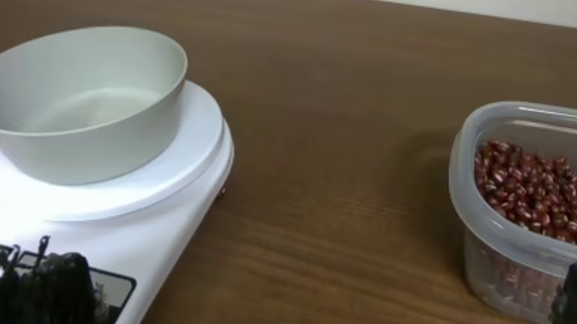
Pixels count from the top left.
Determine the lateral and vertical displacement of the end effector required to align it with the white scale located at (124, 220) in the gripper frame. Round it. Left by 12 centimeters and down by 10 centimeters
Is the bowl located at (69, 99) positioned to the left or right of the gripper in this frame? Left
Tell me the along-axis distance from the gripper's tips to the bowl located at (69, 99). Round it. 23 centimeters
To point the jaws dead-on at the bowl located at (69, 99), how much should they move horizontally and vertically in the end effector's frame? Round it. Left by 18 centimeters and down by 6 centimeters
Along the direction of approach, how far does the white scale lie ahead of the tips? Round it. 15 centimeters
